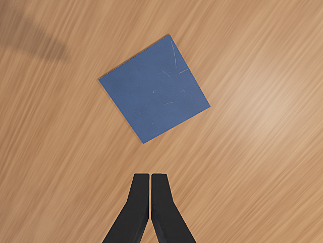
**Gripper-to-tile alignment offset, please. Measure in meters.**
right by 0.004; up by 0.005

